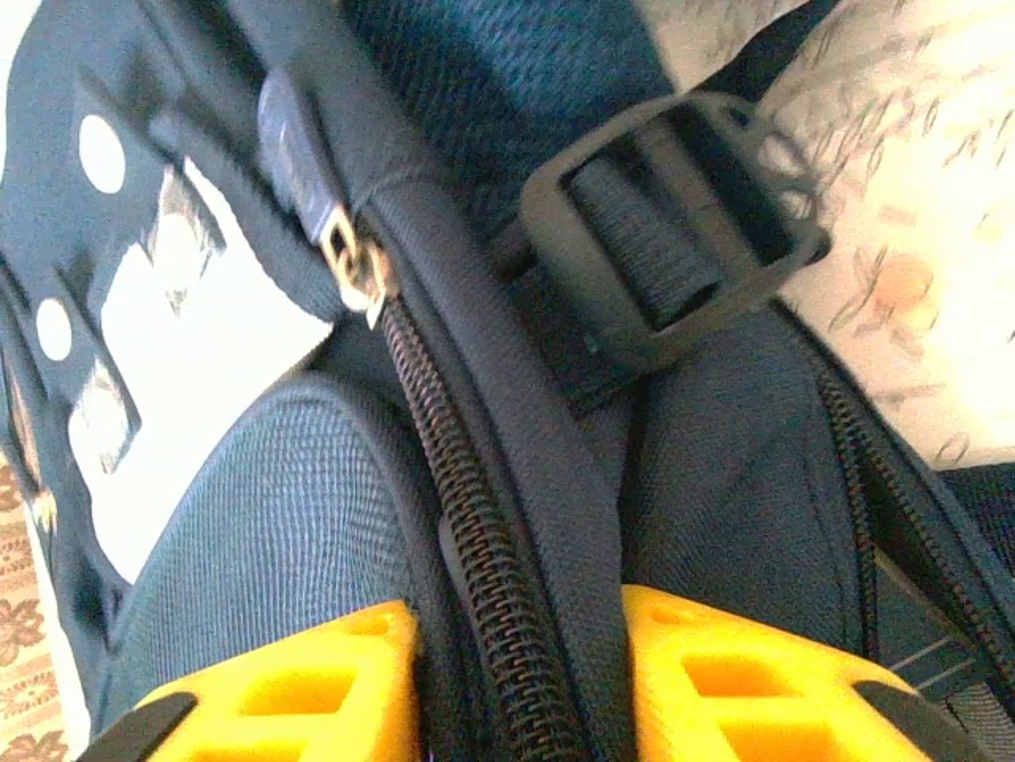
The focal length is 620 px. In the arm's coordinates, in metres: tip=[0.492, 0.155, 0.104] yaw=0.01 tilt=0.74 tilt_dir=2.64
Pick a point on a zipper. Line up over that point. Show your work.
Zipper: pixel (478, 542)
Spot straight below the gripper: (520, 616)
Offset right in the picture ~ 0.006 m (measured in the arm's xy plane; from this camera angle, the point appears left of the landing spot)
Offset up in the picture ~ 0.018 m
Picture right, in the arm's axes = (cos(yaw), sin(yaw)) = (cos(0.01), sin(0.01)) = (1.000, 0.010)
Picture up, in the arm's axes = (-sin(yaw), cos(yaw)) = (-0.010, 1.000)
Move = offset right * picture right + offset up * picture up = 0.006 * (1.000, 0.010) + 0.018 * (-0.010, 1.000) = (0.006, 0.018) m
New position = tip + move = (0.492, 0.155) + (0.006, 0.018) = (0.498, 0.173) m
Length of the move = sqrt(0.006**2 + 0.018**2) = 0.019 m
Lined up to begin with (within 0.02 m)? 0.019 < 0.02, so yes
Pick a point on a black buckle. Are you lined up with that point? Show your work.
Black buckle: pixel (701, 200)
Spot straight below the gripper: (520, 616)
Offset right in the picture ~ 0.019 m
Offset up in the picture ~ 0.062 m
Picture right, in the arm's axes = (cos(yaw), sin(yaw)) = (cos(0.01), sin(0.01)) = (1.000, 0.010)
Picture up, in the arm's axes = (-sin(yaw), cos(yaw)) = (-0.010, 1.000)
Move = offset right * picture right + offset up * picture up = 0.019 * (1.000, 0.010) + 0.062 * (-0.010, 1.000) = (0.018, 0.062) m
New position = tip + move = (0.492, 0.155) + (0.018, 0.062) = (0.510, 0.217) m
Length of the move = sqrt(0.018**2 + 0.062**2) = 0.065 m
Lined up (within 0.02 m)? 0.065 >= 0.02, so no
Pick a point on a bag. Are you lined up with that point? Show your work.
Bag: pixel (271, 526)
Spot straight below the gripper: (520, 616)
Offset right in the picture ~ -0.045 m
Offset up in the picture ~ 0.009 m
Picture right, in the arm's axes = (cos(yaw), sin(yaw)) = (cos(0.01), sin(0.01)) = (1.000, 0.010)
Picture up, in the arm's axes = (-sin(yaw), cos(yaw)) = (-0.010, 1.000)
Move = offset right * picture right + offset up * picture up = -0.045 * (1.000, 0.010) + 0.009 * (-0.010, 1.000) = (-0.045, 0.009) m
New position = tip + move = (0.492, 0.155) + (-0.045, 0.009) = (0.447, 0.164) m
Length of the move = sqrt((-0.045)**2 + 0.009**2) = 0.046 m
Lined up (within 0.02 m)? 0.046 >= 0.02, so no
